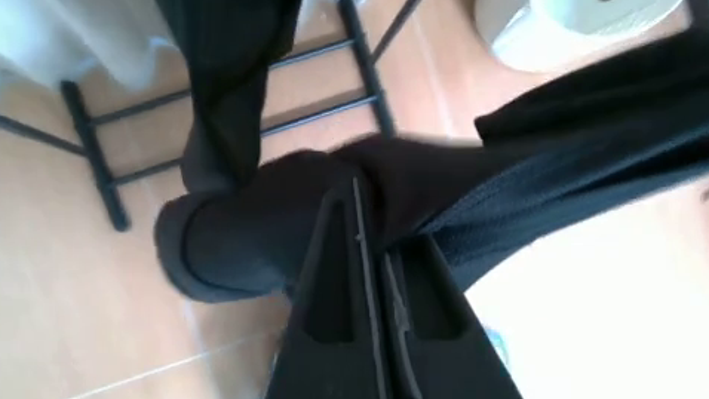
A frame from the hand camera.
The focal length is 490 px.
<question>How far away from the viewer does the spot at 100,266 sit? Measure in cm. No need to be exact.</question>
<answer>Depth: 122 cm.</answer>
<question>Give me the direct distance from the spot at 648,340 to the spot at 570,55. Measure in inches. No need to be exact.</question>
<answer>That's roughly 34 in.</answer>
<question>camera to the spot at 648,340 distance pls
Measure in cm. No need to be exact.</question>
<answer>The camera is 146 cm from the spot at 648,340.</answer>
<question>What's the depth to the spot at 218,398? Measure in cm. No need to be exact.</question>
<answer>125 cm from the camera.</answer>
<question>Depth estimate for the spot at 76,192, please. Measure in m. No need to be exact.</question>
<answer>Somewhere near 1.22 m.</answer>
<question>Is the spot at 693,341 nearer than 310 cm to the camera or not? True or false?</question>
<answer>true</answer>
